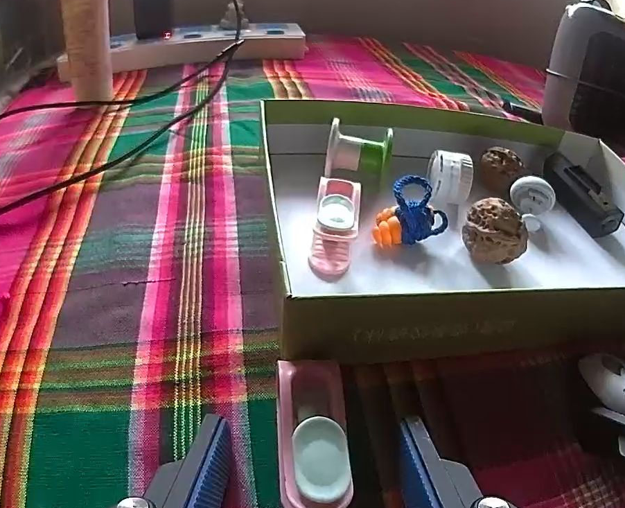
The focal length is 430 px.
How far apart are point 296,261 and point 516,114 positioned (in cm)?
30.1

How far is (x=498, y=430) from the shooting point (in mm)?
127

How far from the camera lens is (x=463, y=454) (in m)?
0.12

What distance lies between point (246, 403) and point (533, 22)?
0.74 m

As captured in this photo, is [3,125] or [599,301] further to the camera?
[3,125]

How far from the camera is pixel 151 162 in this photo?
0.23m

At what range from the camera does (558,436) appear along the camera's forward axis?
12.5cm

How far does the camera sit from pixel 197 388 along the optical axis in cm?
13.2

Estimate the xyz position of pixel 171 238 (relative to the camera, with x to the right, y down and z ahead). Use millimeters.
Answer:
(-63, -8, 186)

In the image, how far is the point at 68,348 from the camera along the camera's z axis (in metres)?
0.14

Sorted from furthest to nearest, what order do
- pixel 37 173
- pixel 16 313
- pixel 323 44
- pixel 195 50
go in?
pixel 323 44
pixel 195 50
pixel 37 173
pixel 16 313

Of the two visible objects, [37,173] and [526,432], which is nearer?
[526,432]

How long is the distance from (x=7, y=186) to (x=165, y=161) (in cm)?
10.5

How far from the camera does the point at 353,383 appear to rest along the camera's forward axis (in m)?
0.14

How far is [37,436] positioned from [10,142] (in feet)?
0.83

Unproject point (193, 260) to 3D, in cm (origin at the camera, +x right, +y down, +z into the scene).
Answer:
(-5.0, 0.2, 17.5)

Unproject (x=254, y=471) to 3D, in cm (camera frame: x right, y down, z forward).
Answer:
(-1.7, 6.3, 11.3)

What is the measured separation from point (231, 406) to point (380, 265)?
86 mm

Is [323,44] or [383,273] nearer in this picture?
[383,273]

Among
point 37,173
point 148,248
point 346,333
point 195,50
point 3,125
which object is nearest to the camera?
point 346,333

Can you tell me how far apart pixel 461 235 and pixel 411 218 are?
42 millimetres

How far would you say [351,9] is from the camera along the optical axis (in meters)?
0.55

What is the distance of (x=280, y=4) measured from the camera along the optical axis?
1.739 feet
